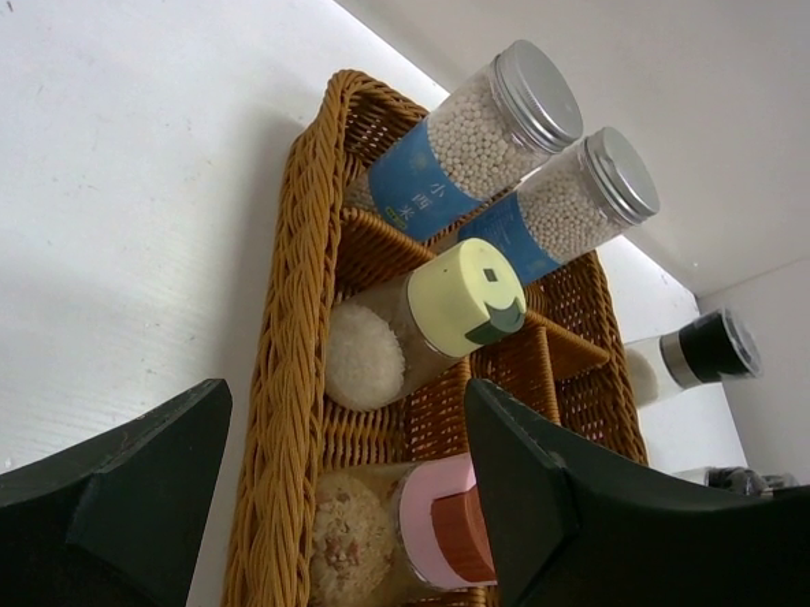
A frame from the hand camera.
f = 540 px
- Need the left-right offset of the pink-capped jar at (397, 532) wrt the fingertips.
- 18 millimeters right
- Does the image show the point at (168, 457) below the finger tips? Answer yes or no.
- yes
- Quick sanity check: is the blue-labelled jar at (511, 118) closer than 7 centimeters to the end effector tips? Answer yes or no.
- no
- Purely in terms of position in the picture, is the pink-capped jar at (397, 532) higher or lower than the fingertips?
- lower
